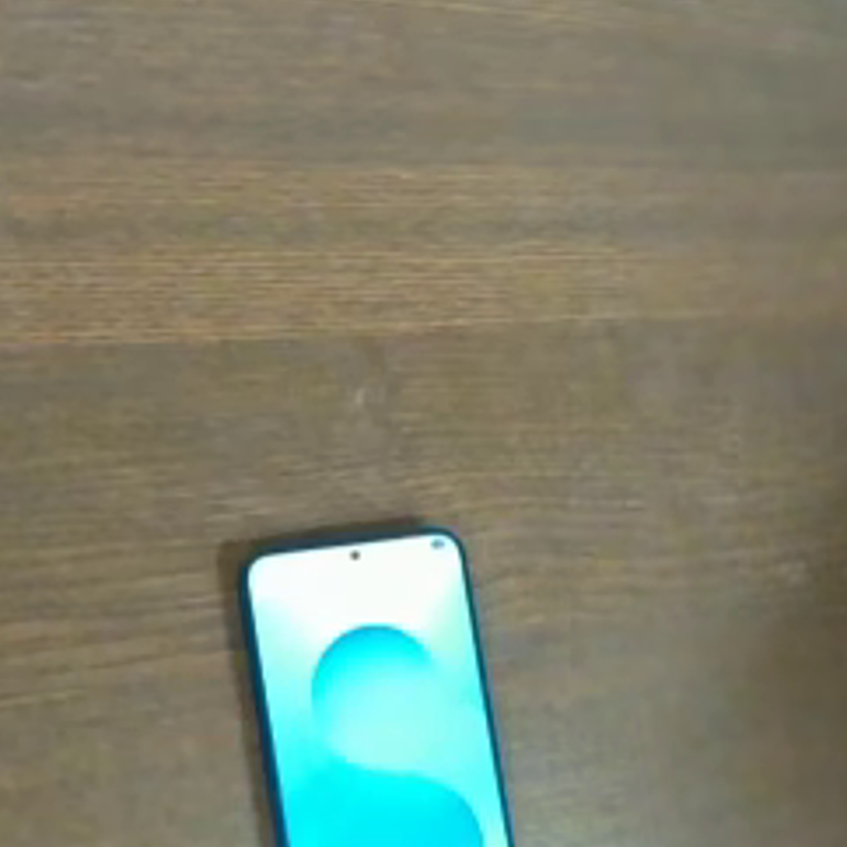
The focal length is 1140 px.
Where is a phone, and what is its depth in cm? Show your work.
Pixel: (383, 761)
Opposite edges: (273, 810), (498, 774)
Size in the image = sqrt((498 - 273)^2 + (810 - 774)^2) = 228 px
Actual size ≈ 7.5 cm
Distance from the camera = focal length * actual size / size in the image = 1140 * 7.5 / 228 = 37.5 cm
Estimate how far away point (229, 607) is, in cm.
35.9
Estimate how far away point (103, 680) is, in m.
0.34
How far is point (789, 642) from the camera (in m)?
0.43
